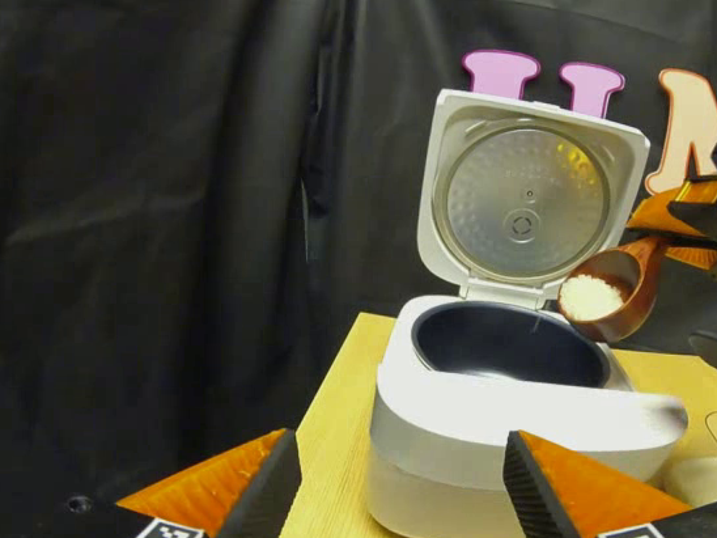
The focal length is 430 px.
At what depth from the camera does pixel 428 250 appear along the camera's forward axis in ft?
1.518

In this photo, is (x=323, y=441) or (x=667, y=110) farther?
(x=667, y=110)

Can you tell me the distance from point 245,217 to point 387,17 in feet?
1.689

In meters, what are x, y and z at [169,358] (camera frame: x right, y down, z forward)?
(-0.268, 0.140, 0.535)

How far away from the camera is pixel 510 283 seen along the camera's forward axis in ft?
1.509

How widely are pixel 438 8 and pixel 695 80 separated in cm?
53.8

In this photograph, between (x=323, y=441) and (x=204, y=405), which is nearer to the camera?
(x=323, y=441)

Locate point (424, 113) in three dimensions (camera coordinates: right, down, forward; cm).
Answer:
(11.8, -33.4, 73.1)

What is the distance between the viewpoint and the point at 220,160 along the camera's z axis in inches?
22.69

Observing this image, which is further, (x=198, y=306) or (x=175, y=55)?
(x=198, y=306)

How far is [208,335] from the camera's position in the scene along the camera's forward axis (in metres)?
0.681

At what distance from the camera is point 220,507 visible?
3.50 inches

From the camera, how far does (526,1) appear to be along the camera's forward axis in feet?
2.003

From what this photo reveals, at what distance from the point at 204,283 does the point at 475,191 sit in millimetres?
434

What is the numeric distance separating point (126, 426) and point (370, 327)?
0.436 metres

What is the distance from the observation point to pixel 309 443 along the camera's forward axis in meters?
0.424

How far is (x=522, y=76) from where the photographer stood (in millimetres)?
661

